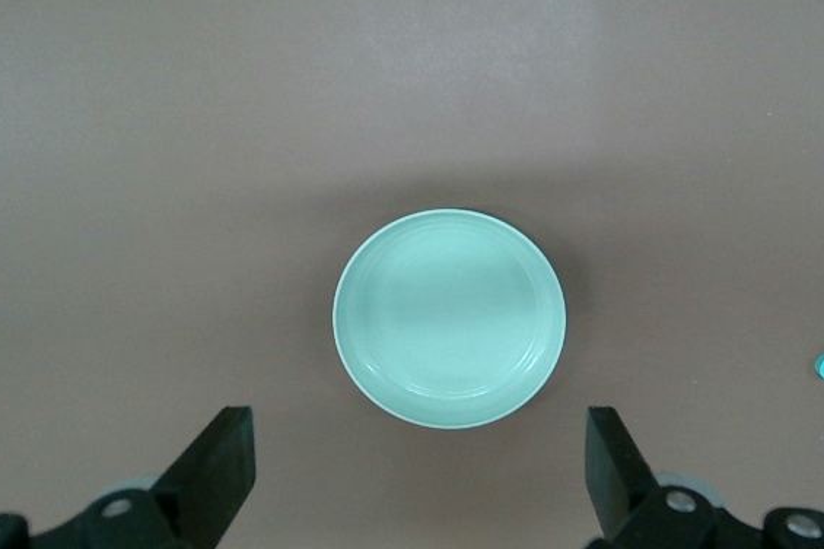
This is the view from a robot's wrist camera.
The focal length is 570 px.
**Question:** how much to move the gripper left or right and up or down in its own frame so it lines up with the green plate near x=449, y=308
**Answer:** right: 0.4 cm and down: 5.7 cm

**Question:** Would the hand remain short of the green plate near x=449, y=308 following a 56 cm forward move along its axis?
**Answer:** no

